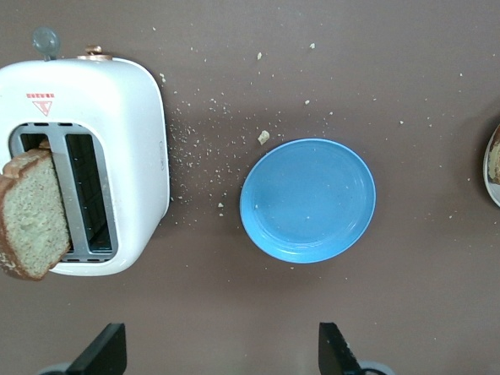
> If I slice the image with a vertical cut through the gripper, which piece, left or right, would contain the toaster?
(A) left
(B) right
(A)
> If you read the photo like a line of Hebrew text, does the toaster come after or before the middle?
(A) before
(B) after
(B)
